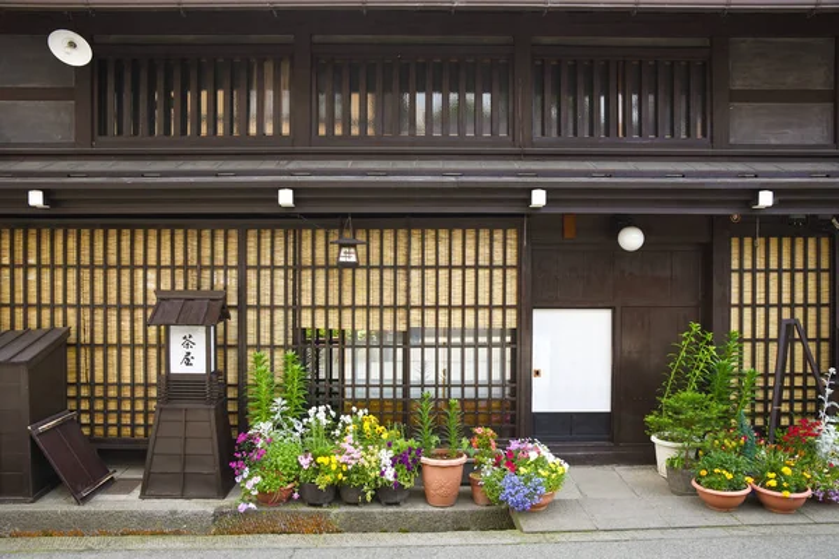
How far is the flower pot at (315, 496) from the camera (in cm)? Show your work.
Endpoints: (300, 492), (335, 496)
True size ≈ 39.1 cm
Apparent size = √((335 - 300)² + (496 - 492)²) = 35 px
Focal length ≈ 620 px
Distance = focal length · true size / apparent size = 620 · 39.1 / 35 = 692.6 cm
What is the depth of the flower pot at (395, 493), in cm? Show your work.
Endpoints: (377, 496), (409, 491)
True size ≈ 36.5 cm
Apparent size = √((409 - 377)² + (496 - 491)²) = 32 px
Distance = focal length · true size / apparent size = 620 · 36.5 / 32 = 707.2 cm
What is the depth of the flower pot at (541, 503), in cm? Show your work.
Endpoints: (553, 492), (533, 512)
True size ≈ 31.1 cm
Apparent size = √((553 - 533)² + (512 - 492)²) = 28 px
Distance = focal length · true size / apparent size = 620 · 31.1 / 28 = 688.6 cm
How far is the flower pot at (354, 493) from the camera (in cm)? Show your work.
Endpoints: (339, 495), (365, 495)
True size ≈ 29.1 cm
Apparent size = 365 - 339 = 26 px
Distance = focal length · true size / apparent size = 620 · 29.1 / 26 = 693.9 cm
